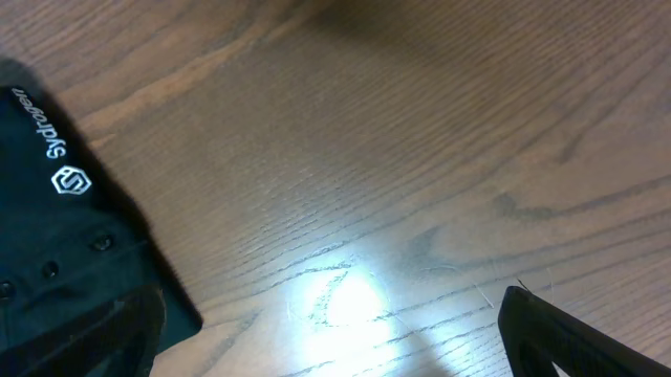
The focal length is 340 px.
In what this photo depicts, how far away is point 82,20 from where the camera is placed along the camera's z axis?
0.259 metres

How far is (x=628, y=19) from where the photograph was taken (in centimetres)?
22.7

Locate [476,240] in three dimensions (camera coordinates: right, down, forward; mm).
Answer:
(110, 41, 258)

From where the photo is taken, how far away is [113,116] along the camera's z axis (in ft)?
0.879

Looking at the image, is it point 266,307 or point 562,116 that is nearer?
point 562,116

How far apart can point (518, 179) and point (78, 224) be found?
12.79 inches

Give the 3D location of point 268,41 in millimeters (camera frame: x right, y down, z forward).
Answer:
(-47, -107, 249)

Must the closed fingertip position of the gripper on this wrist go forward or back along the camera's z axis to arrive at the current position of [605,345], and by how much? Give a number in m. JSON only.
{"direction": "back", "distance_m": 0.032}

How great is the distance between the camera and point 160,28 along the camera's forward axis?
0.255 metres

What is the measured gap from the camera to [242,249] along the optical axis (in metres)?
0.275

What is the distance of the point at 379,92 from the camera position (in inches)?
9.77

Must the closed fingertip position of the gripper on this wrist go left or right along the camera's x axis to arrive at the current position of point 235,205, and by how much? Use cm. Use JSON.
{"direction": "left", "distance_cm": 7.7}

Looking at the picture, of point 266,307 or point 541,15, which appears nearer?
point 541,15

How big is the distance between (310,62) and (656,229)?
281 millimetres

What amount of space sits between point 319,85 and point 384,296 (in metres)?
0.172

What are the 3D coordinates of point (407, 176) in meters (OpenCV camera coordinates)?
(0.056, -0.008, 0.255)

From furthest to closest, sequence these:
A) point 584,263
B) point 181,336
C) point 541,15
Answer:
point 181,336
point 584,263
point 541,15

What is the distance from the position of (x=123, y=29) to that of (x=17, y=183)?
13.6 centimetres

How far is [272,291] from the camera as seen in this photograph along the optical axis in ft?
0.914

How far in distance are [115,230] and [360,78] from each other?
216 millimetres

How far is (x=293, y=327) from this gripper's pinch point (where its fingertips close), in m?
0.207

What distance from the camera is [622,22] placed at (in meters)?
0.228

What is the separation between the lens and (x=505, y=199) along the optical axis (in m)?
0.252

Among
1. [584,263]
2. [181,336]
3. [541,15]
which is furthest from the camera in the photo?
[181,336]

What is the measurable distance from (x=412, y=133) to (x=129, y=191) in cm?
23.0

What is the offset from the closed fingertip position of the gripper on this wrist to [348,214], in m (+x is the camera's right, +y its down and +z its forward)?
(0.013, -0.014, 0.169)

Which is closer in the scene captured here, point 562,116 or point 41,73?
point 562,116
